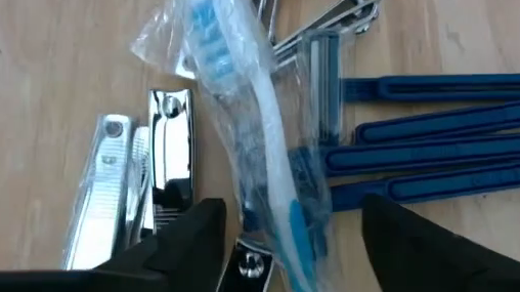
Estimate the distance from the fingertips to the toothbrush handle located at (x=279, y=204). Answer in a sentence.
The distance separating the toothbrush handle located at (x=279, y=204) from the fingertips is 0.7 cm.
